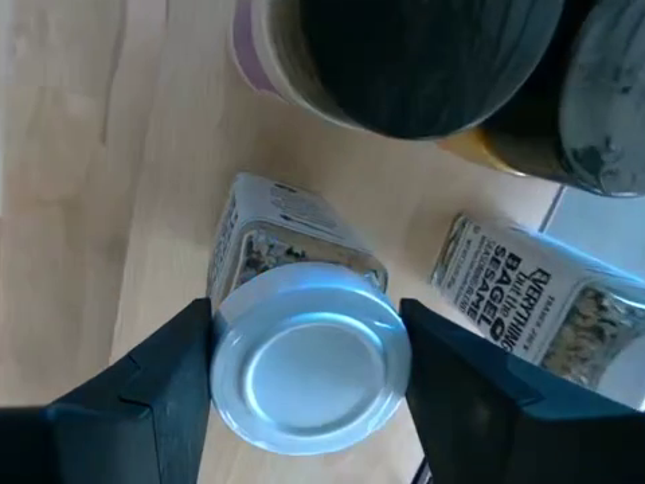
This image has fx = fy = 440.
Prompt: If the arm was aimed at the jar @ 554,304 but stopped at the silvery lid @ 312,362, on which side of its target did it miss, right or left?
Response: Left.

Prompt: To wedge a folded napkin into the gap between the silvery lid @ 312,362 and the jar @ 554,304, which side of the jar @ 554,304 should it go against, from the camera's view: left or right?
Response: Left.

Prompt: Moving the jar @ 554,304 and the silvery lid @ 312,362 only sideways so that one eclipses the other as seen from the camera, which gets eclipsed, the jar @ 554,304 or the silvery lid @ 312,362?
Response: The jar.

